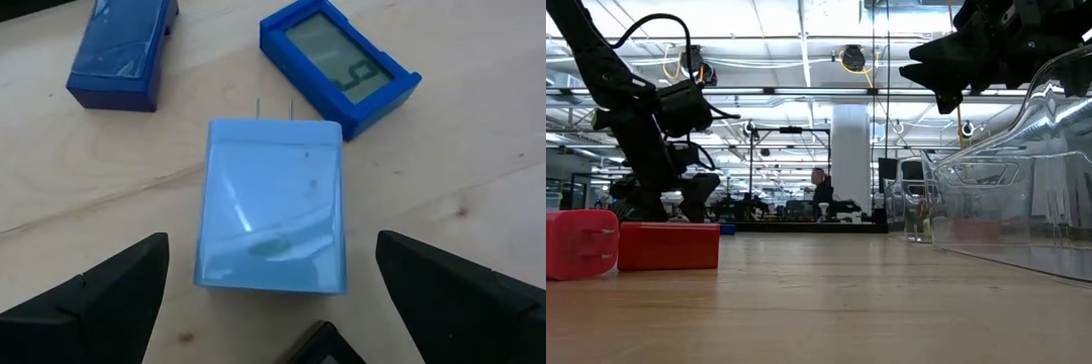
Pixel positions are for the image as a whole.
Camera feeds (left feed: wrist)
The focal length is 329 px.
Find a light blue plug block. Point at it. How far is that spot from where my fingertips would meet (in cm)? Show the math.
Where the fingertips would meet: pixel (271, 242), depth ≈ 11.0 cm
Light blue plug block: pixel (271, 206), depth ≈ 10.5 cm
Forward = object depth - fingertip depth = 10.5 - 11.0 = -0.5 cm
Right of the fingertips ≈ 0.0 cm
Down from the fingertips ≈ -1.2 cm
Total distance = √(forward² + right² + down²) = √((-0.5)² + 0.0² + (-1.2)²) = 1.3 cm
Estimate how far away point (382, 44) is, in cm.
16.1
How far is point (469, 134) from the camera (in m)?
0.14
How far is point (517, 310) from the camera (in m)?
0.06
